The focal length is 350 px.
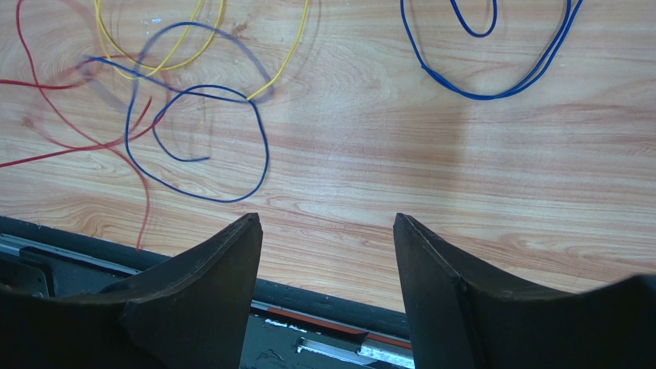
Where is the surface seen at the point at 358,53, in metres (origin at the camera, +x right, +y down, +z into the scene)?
(0.020, -0.088, 0.234)

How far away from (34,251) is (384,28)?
18.03 inches

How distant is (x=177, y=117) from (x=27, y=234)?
0.29 m

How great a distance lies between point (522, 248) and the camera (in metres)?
0.23

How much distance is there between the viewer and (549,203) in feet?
0.72

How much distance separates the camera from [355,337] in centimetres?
29.9

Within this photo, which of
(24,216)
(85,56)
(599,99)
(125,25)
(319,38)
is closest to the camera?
(599,99)

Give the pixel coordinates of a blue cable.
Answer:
[482,96]

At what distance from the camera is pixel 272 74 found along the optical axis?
0.841ft

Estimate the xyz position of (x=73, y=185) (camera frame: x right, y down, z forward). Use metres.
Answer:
(-0.262, 0.001, 0.356)

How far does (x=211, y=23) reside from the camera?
26.1 centimetres

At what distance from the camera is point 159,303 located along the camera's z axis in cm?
6.2

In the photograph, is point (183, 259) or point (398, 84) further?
point (398, 84)

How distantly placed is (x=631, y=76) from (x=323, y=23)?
7.24 inches

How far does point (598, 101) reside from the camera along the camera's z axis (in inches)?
7.83

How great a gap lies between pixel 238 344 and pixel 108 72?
0.29 metres

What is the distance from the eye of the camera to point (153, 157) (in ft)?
1.02
